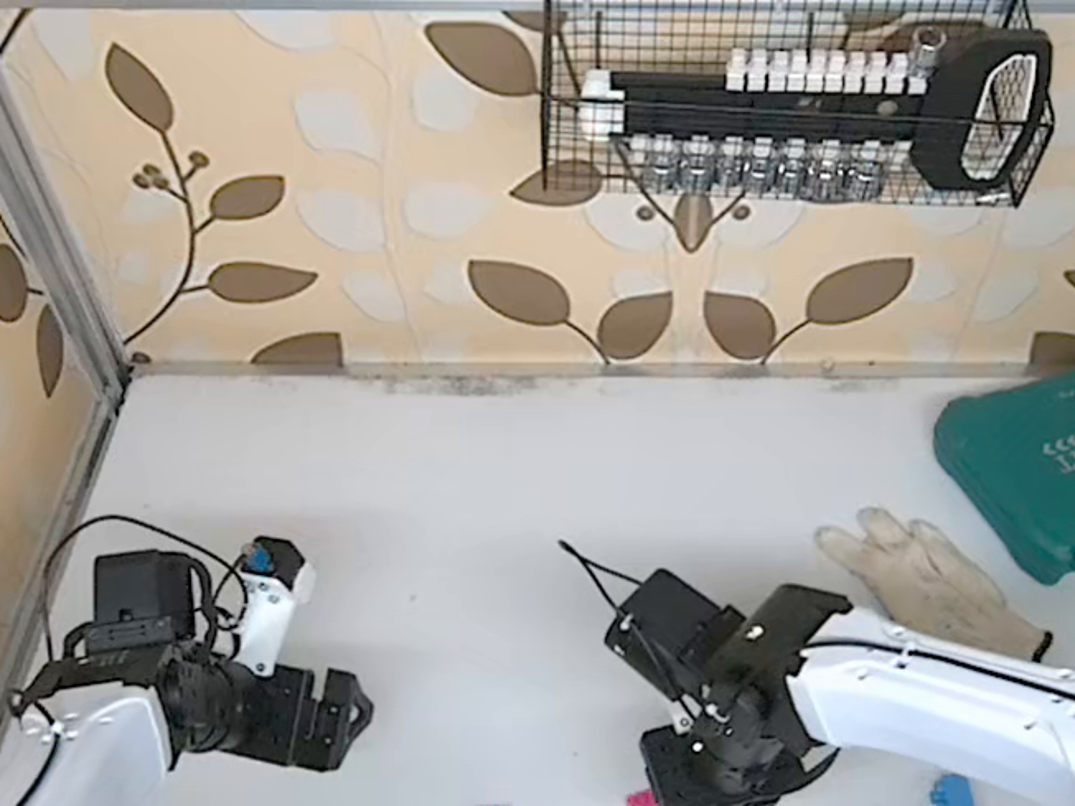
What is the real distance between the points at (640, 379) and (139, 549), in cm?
63.4
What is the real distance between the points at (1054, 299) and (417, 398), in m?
0.636
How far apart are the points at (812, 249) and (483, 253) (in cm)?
31.2
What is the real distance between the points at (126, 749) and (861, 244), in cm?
80.4
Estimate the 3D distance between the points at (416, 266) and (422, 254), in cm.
1.6
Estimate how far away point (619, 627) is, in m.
0.755
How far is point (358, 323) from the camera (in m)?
1.221
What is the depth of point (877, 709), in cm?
60.6
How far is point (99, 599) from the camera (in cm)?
71.5
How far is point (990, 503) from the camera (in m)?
1.079
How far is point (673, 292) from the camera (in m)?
1.194
